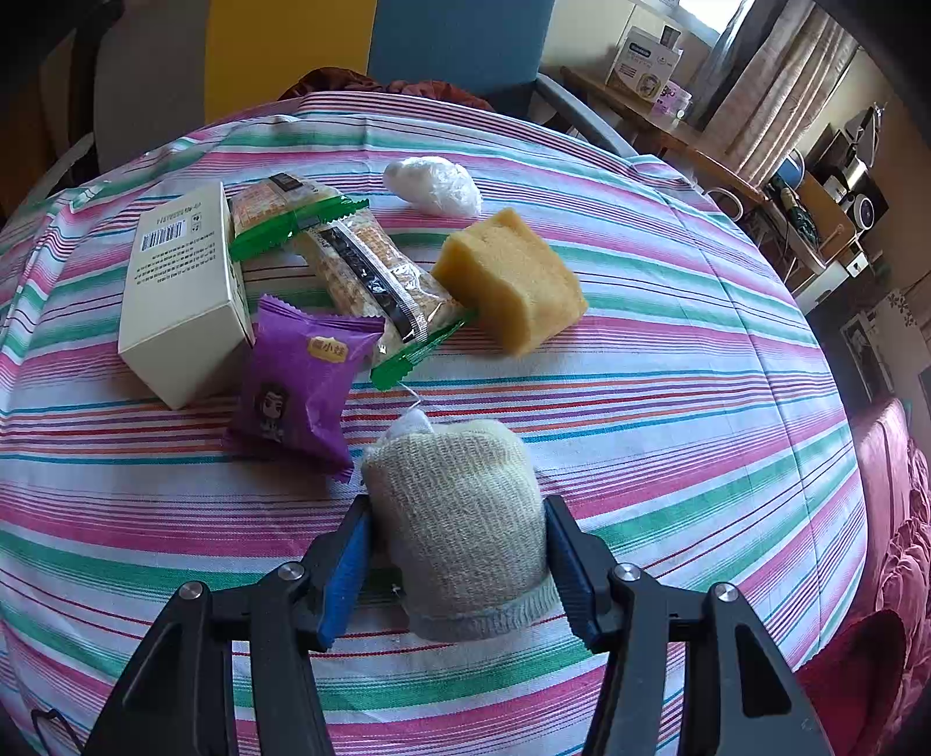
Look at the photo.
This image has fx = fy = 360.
How wide does the rolled cream knit cloth at (460, 524) measure?
=> 2.0 inches
What's the camera depth reading for the white cardboard box at (181, 291)?
=> 3.9 inches
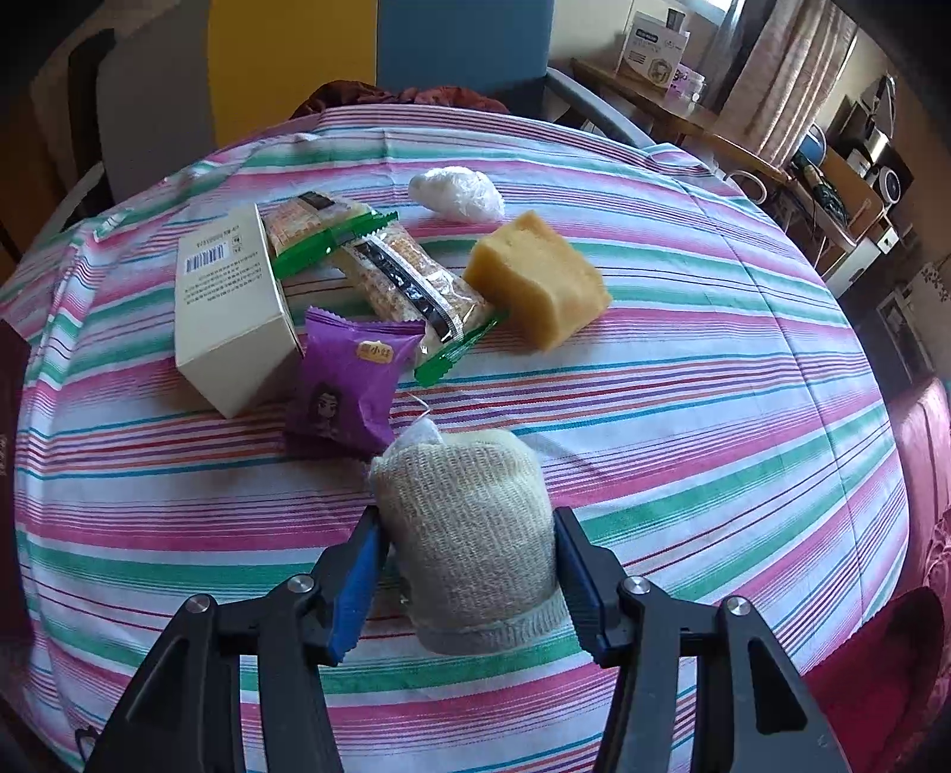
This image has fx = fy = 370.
How wide does the rolled beige sock at (470, 530) measure?
=> 2.0 inches
What's the camera depth reading for the sponge block at (535, 280)?
=> 6.6 inches
